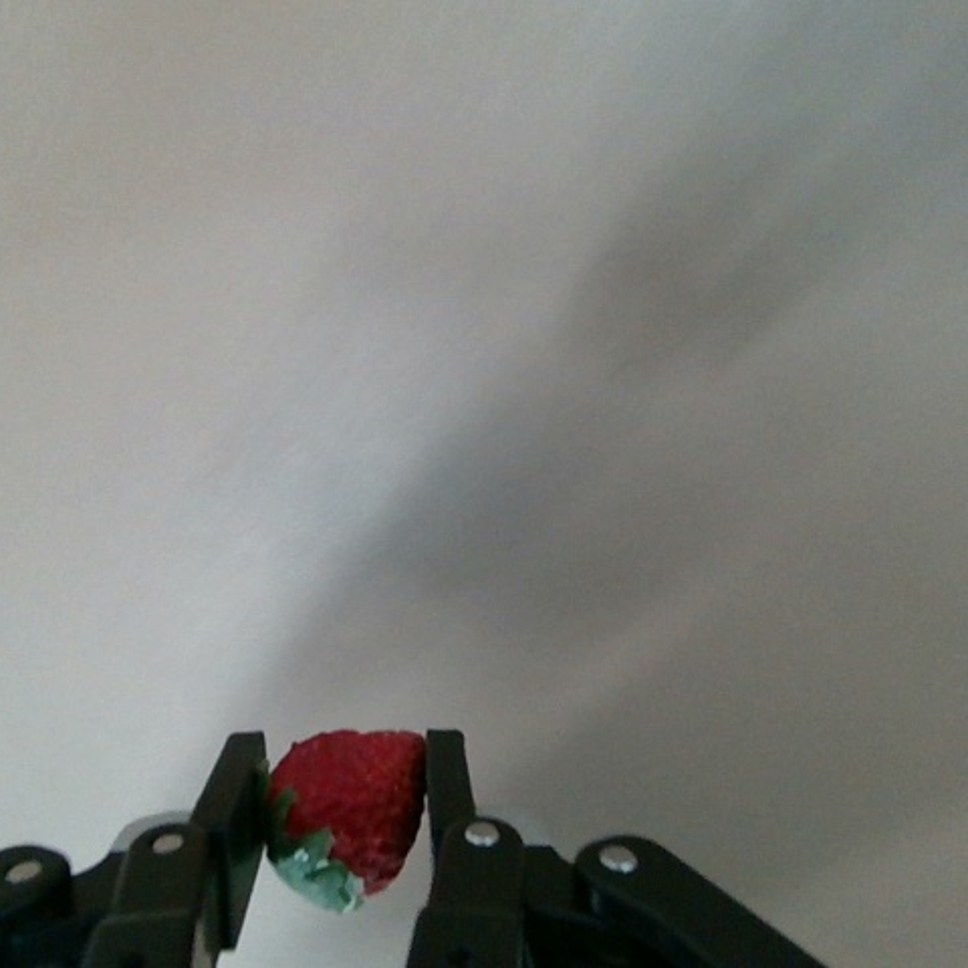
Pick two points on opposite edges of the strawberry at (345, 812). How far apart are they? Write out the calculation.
True size ≈ 3.0 cm
Opposite edges: (345, 731), (345, 910)
Size in pixels = 910 − 731 = 179 px
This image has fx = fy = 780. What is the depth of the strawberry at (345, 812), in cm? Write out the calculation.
Depth = focal length × true size ÷ size in pixels = 780 × 3.0 ÷ 179 = 13.1 cm
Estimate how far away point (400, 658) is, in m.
0.313
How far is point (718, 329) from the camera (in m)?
0.224
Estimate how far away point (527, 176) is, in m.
0.220
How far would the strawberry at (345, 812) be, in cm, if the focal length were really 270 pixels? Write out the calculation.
Depth = focal length × true size ÷ size in pixels = 270 × 3.0 ÷ 179 = 4.5 cm
